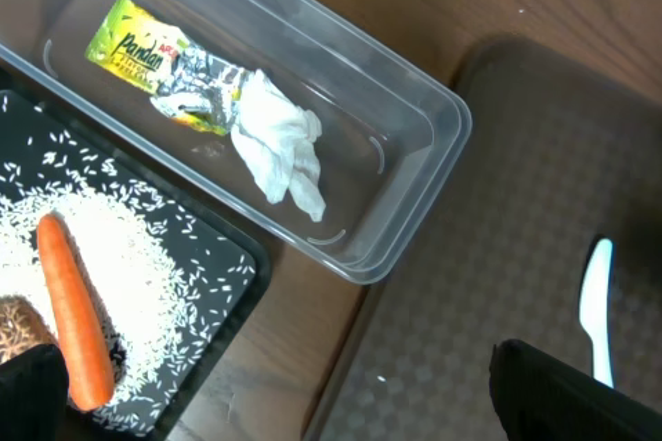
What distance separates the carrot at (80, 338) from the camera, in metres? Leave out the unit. 0.31
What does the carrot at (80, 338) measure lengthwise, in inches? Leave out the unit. 6
